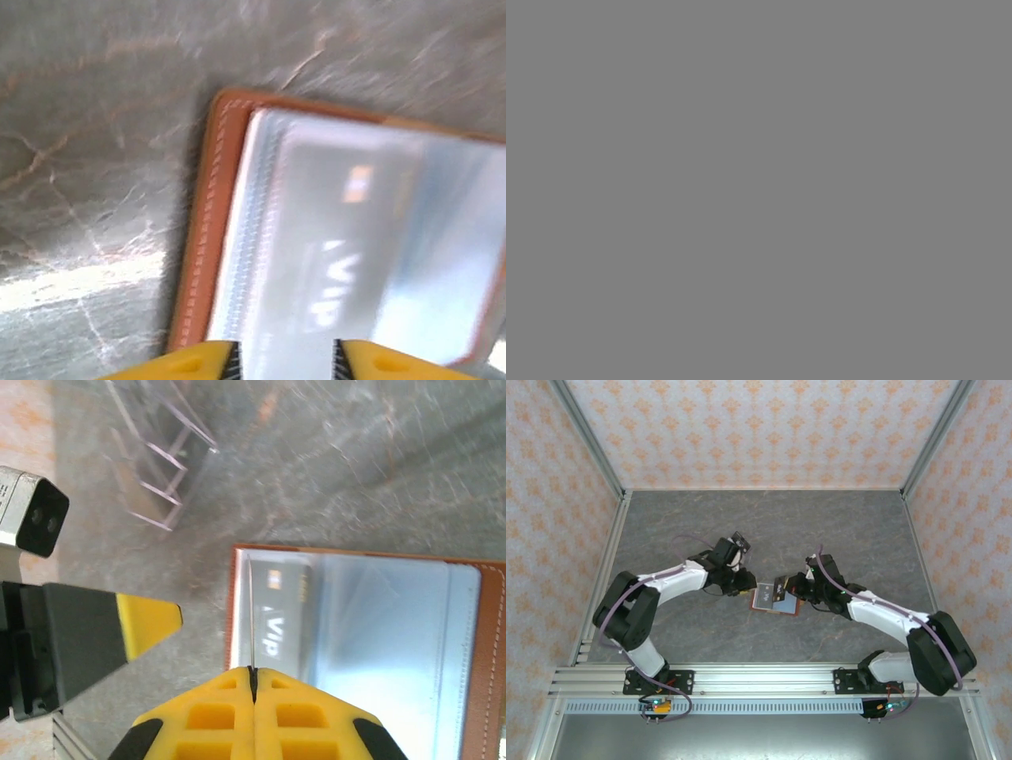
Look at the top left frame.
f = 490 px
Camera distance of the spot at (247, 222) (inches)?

The depth is 5.0 inches.

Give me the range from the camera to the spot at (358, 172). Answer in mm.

It's about 140 millimeters away.

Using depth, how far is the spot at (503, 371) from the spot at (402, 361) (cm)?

About 8.5 centimeters.

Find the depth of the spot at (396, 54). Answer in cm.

About 14.9 centimeters.

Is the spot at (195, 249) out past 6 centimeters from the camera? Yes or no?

yes

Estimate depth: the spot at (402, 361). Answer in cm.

About 7.9 centimeters.

